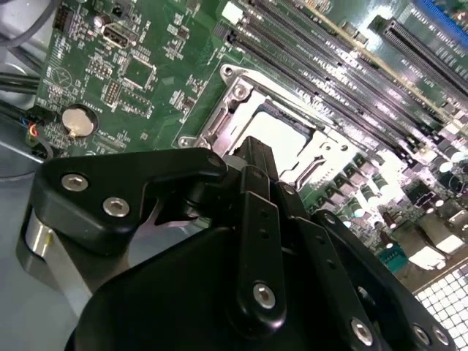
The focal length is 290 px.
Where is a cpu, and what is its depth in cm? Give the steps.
Location: (284, 131)
Edge pixels: (247, 127), (298, 158)
Size in pixels = √((298 - 247)² + (158 - 127)²) = 60 px
True size ≈ 4.1 cm
Distance = focal length × true size / size in pixels = 290 × 4.1 / 60 = 19.8 cm
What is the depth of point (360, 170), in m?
0.204
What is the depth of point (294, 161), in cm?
19.9
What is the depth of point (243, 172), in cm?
12.4
